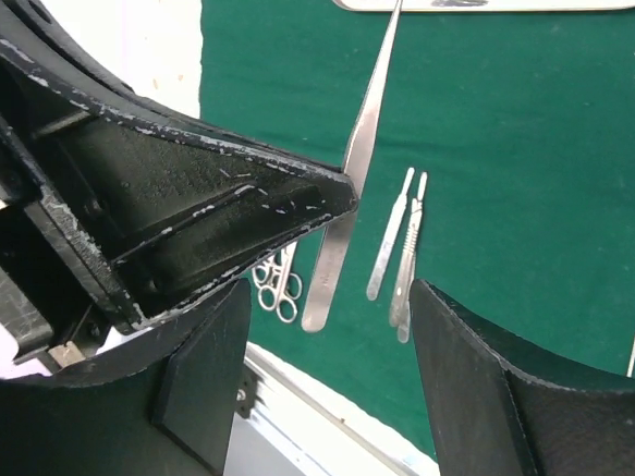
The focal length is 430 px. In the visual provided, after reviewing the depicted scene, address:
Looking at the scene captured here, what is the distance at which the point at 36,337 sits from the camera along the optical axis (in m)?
0.115

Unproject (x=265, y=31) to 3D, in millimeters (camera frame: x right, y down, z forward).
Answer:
(-50, -197, 408)

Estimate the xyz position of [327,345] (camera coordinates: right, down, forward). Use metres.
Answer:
(0.010, 0.106, 0.422)

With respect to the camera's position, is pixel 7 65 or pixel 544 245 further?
pixel 544 245

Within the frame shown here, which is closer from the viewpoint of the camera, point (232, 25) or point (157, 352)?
point (157, 352)

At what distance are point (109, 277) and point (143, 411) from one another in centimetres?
6.8

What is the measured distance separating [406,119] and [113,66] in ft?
1.626

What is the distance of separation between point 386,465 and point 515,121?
12.97 inches

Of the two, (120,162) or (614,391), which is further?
(120,162)

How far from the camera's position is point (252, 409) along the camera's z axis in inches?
21.30

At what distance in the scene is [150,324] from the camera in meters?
0.137

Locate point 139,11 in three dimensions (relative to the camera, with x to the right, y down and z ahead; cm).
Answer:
(-22.8, -29.2, 55.4)

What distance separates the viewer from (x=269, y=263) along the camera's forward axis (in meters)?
0.460

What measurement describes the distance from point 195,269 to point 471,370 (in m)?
0.094

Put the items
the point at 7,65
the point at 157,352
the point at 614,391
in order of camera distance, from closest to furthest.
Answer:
the point at 614,391
the point at 157,352
the point at 7,65

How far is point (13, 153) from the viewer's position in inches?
4.28

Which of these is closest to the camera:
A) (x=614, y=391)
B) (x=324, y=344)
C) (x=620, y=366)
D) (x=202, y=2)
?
(x=614, y=391)

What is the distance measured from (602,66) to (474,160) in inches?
3.57

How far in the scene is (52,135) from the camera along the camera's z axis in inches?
4.61

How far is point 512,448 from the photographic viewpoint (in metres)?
0.065

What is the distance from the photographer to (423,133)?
0.317 metres

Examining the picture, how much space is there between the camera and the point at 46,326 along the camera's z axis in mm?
115

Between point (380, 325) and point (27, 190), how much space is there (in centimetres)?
30.9
